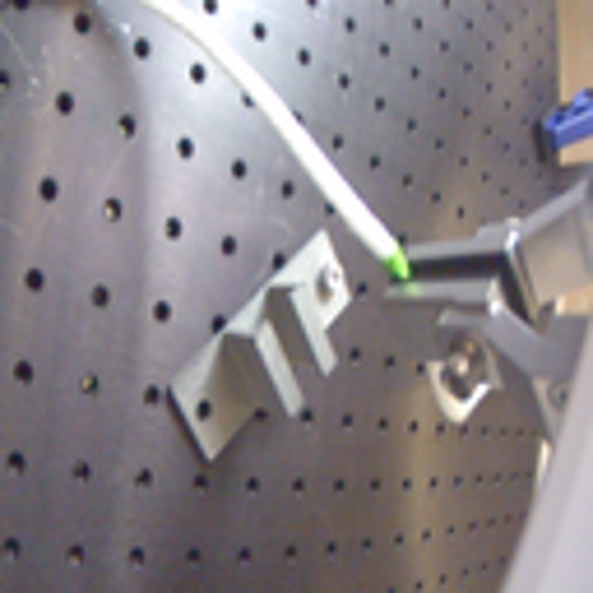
closer to viewer the fixture at (252, 359) vs pixel (516, 465): the fixture at (252, 359)
lens-to-pixel (507, 67) distance: 328 millimetres
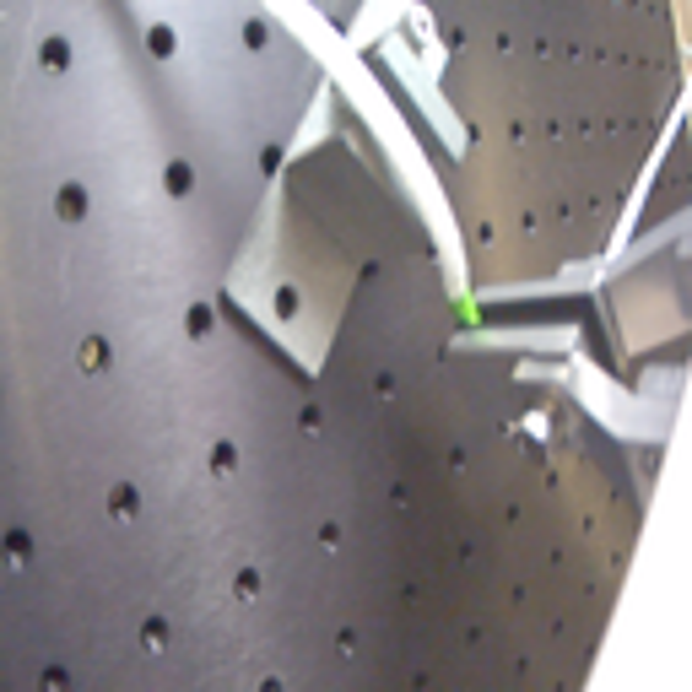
closer to viewer pixel (656, 132) vs pixel (202, 310): pixel (202, 310)
lens-to-fixture at (310, 229) distance: 142 millimetres
